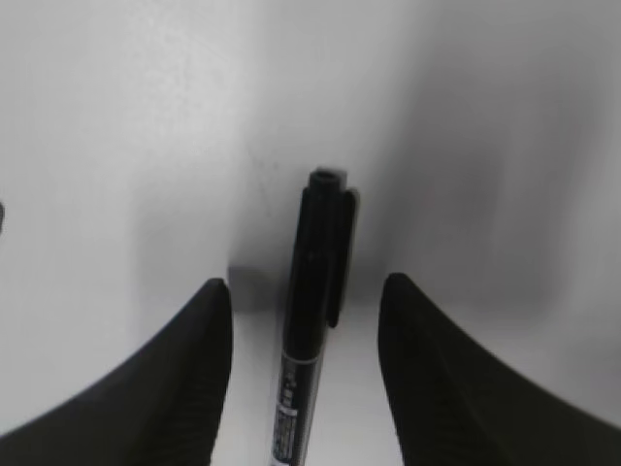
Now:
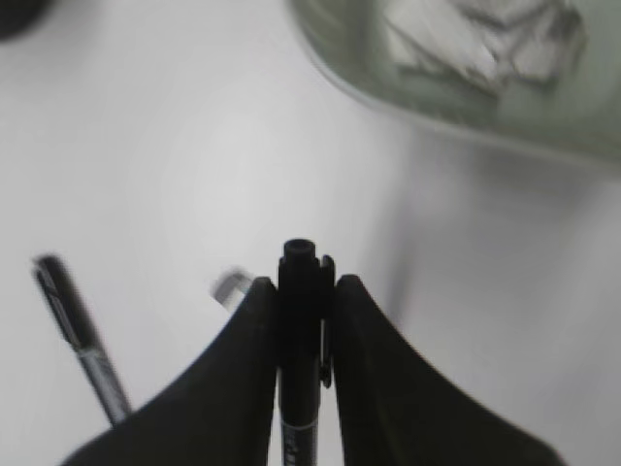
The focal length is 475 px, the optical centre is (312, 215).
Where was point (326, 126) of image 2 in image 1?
out of view
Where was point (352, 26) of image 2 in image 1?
out of view
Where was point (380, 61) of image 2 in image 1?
out of view
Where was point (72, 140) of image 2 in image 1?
out of view
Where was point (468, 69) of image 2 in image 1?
out of view
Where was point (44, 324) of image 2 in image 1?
out of view
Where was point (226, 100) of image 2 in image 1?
out of view
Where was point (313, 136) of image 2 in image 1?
out of view
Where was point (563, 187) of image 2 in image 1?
out of view
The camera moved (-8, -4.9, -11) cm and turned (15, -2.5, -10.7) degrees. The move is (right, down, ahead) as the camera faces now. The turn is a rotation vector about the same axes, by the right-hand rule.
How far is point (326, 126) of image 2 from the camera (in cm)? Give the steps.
Match in image 1: out of view, so can't triangulate
Estimated depth ≈ 20.9 cm
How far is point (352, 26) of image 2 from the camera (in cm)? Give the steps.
Match in image 1: out of view, so can't triangulate
Estimated depth ≈ 19.6 cm
